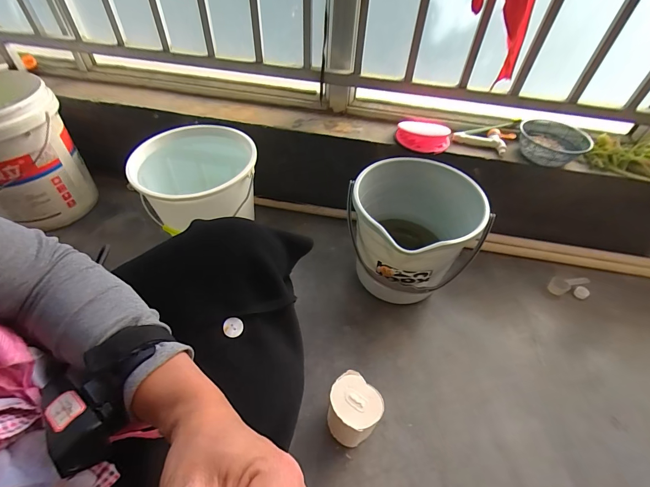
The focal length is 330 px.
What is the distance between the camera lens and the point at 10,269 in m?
0.238

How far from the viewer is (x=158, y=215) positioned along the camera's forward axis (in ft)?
2.448

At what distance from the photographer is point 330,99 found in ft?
3.085

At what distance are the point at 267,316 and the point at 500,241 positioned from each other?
0.862m

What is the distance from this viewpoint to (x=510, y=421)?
2.211 ft

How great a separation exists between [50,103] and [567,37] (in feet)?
3.965

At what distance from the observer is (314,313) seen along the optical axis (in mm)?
827

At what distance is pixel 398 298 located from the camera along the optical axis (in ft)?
2.752

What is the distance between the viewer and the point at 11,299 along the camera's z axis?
24.7cm

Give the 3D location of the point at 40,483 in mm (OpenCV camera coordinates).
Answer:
(-197, 166, 226)

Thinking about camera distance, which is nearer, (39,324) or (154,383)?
(154,383)

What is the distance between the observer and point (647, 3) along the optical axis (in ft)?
2.060

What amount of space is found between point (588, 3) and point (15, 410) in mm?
1084

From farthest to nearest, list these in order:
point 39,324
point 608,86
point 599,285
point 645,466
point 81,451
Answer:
point 599,285 → point 608,86 → point 645,466 → point 39,324 → point 81,451

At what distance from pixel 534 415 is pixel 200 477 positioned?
764mm

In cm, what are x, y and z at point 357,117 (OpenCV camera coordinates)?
(9.4, -36.5, 94.5)

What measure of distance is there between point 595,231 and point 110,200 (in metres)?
1.489

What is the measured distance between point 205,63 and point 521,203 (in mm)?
930

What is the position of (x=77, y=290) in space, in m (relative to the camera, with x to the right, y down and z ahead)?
(-0.197, 0.037, 0.259)

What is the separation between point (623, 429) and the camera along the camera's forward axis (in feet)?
2.226

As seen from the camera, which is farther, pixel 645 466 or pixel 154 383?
pixel 645 466

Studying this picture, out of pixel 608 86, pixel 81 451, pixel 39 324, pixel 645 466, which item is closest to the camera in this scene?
pixel 81 451
